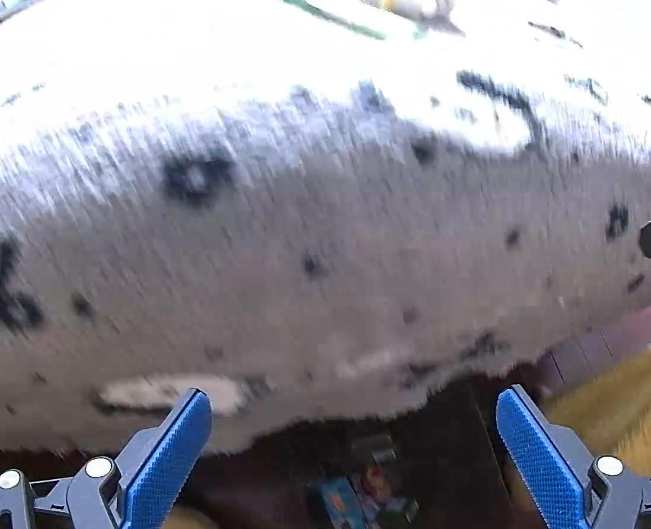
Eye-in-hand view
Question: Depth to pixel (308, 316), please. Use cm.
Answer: 16.2

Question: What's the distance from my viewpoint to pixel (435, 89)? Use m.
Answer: 0.167

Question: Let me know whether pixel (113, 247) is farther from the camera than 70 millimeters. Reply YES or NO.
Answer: YES

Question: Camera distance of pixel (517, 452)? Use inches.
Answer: 3.5

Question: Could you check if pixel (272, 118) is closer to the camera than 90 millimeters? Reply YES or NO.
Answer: NO

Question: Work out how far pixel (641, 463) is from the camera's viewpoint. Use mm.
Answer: 180

